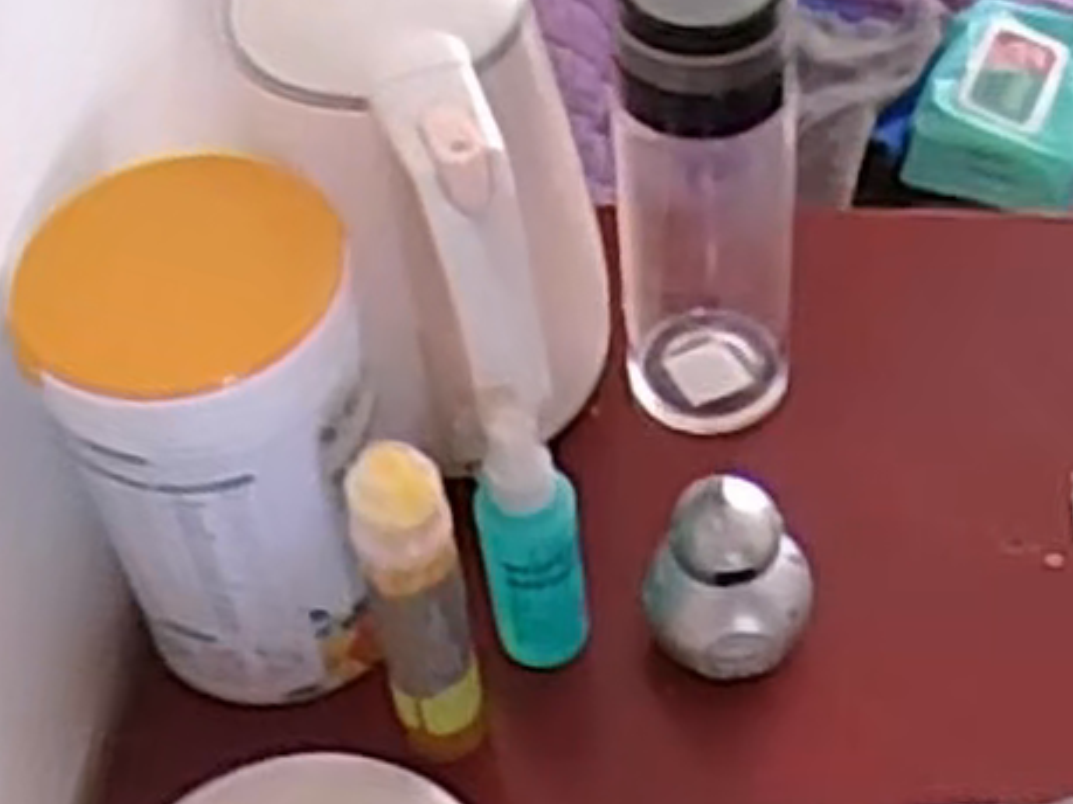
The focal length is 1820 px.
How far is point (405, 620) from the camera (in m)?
0.601
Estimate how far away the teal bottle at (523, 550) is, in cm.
66.2
